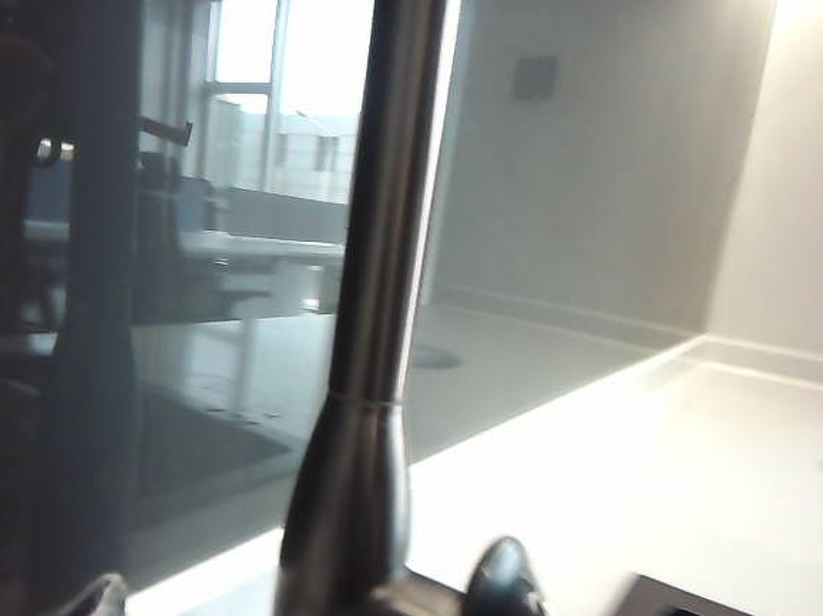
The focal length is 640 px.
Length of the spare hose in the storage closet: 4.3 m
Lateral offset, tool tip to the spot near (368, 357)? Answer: 5 mm right
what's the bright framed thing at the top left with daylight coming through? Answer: a window, seen as a reflection
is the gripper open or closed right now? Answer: It looks open, with its two fingertips well apart at the bottom edge.
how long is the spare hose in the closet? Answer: The spare hose is 4.3 m long.
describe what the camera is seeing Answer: A dark metallic upright post with a wider base, likely a faucet, stands in front of a glossy panel reflecting a room with a window, with a bright white surface to the right.
